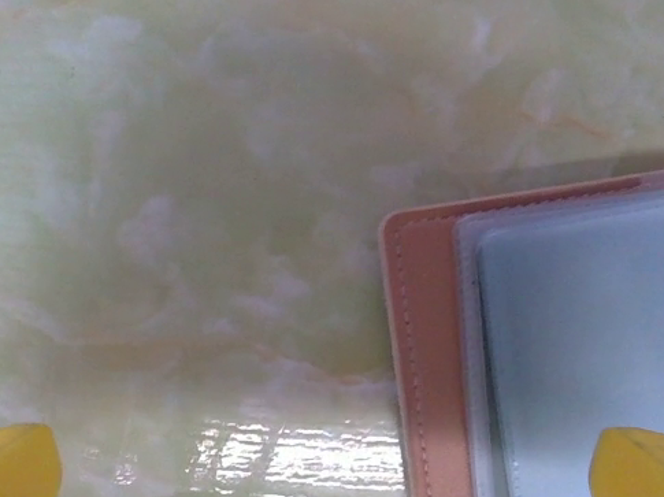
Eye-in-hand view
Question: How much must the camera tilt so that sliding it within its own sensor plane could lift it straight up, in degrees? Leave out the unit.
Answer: 82

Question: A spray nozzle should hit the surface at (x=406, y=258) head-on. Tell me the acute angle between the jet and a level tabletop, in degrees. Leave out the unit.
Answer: 88

